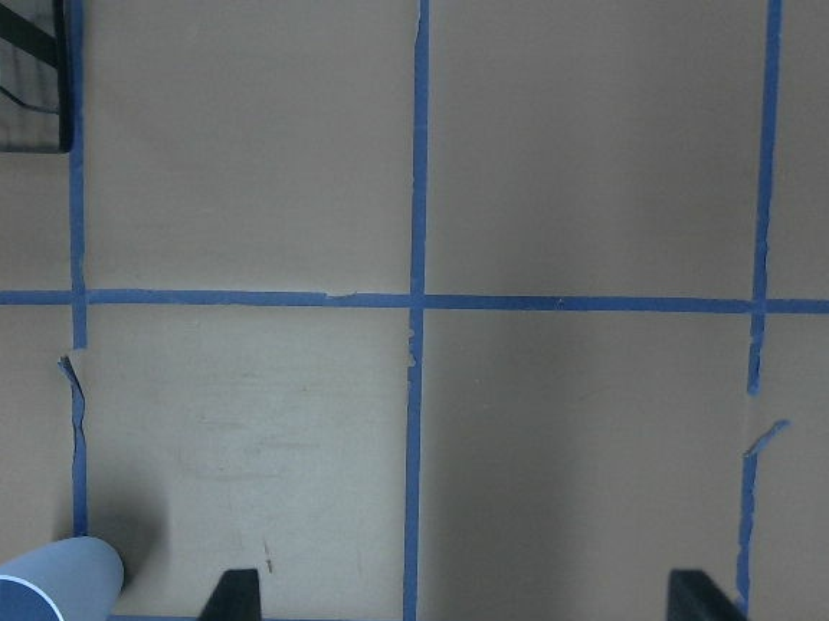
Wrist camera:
- TCP lateral offset to the cup @ (23, 618): 26.9 cm to the left
- end effector to the cup @ (23, 618) axial: 26.9 cm
- gripper line to the cup @ (23, 618), vertical (wrist cam): 15.4 cm down
